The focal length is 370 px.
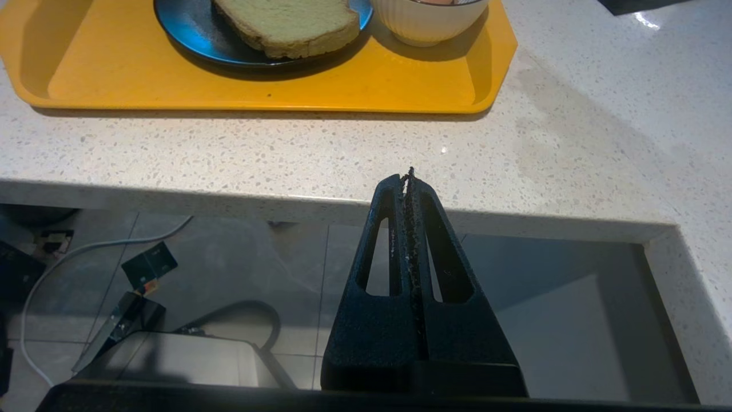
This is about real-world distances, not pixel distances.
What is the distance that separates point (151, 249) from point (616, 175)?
120.0cm

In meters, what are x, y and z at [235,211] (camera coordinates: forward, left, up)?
(0.280, 0.098, -0.003)

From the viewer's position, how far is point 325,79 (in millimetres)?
327

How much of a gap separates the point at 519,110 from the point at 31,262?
130.5 cm

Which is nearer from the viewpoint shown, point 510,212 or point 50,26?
point 510,212

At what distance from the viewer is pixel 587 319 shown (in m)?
0.41

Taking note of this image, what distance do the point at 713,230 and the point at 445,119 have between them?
22.4 centimetres

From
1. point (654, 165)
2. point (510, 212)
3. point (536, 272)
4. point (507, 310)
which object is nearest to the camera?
point (510, 212)

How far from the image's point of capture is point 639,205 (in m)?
0.29

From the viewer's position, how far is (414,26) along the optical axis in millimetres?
314

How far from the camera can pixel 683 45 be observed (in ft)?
1.31

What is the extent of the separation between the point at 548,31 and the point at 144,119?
403mm

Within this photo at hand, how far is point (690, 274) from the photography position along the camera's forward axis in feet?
0.88

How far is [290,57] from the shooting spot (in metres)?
0.30

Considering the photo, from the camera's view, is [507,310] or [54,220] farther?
[54,220]

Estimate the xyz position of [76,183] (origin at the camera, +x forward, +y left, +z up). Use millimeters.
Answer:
(262, 206, 16)

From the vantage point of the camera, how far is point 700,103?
1.156 feet

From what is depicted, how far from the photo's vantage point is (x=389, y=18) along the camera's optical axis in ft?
1.05

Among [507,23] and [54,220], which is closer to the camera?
[507,23]

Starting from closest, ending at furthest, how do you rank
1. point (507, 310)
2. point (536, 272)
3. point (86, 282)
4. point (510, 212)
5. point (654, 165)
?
point (510, 212) → point (654, 165) → point (536, 272) → point (507, 310) → point (86, 282)

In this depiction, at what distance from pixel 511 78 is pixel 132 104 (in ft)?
1.08

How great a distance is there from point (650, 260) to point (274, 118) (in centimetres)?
33.4

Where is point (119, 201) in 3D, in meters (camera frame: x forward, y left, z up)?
(0.277, 0.184, 0.004)
